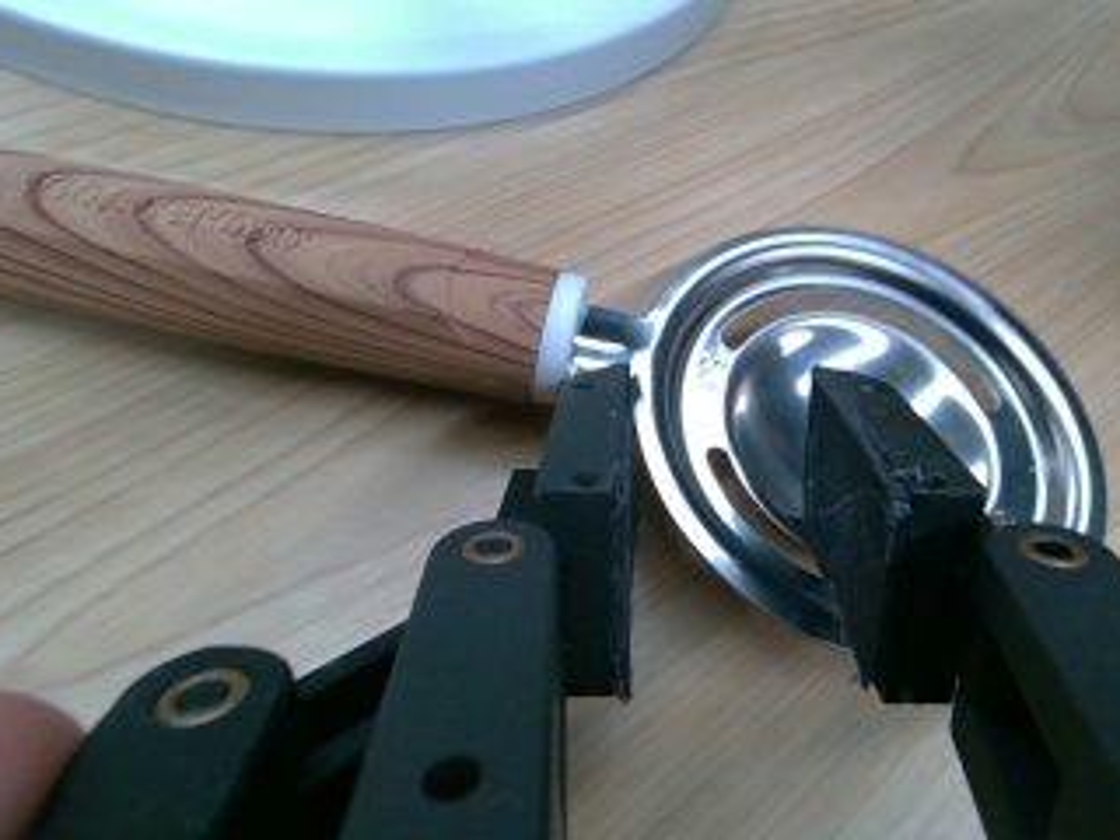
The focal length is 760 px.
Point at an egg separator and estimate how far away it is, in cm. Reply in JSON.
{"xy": [775, 400], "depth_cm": 10.3}
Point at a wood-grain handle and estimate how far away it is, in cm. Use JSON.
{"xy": [239, 264], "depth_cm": 9.8}
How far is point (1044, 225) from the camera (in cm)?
16.5
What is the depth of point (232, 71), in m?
0.124
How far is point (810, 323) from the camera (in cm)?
11.3
